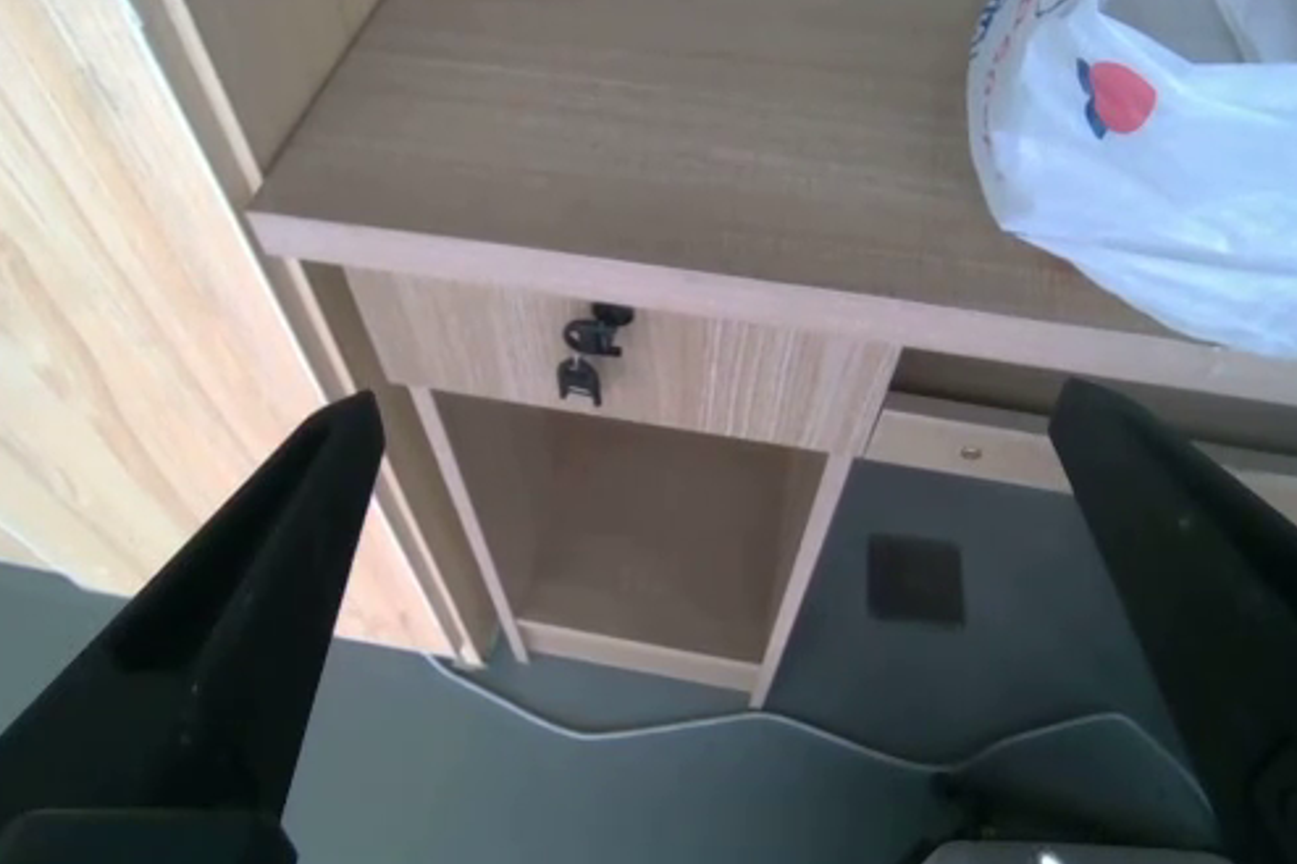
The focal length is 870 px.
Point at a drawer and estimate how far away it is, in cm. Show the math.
Position in the image: (728, 379)
Edge pixels: (366, 321), (877, 401)
Span in pixels = √((877 − 366)² + (401 − 321)²) = 517 px
Physical span ≈ 29.2 cm
Distance = focal length × physical span / span in pixels = 870 × 29.2 / 517 = 49.1 cm
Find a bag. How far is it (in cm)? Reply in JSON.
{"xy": [1219, 106], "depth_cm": 28.8}
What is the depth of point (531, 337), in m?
0.48
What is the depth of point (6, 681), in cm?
104.7
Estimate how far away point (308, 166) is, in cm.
43.7
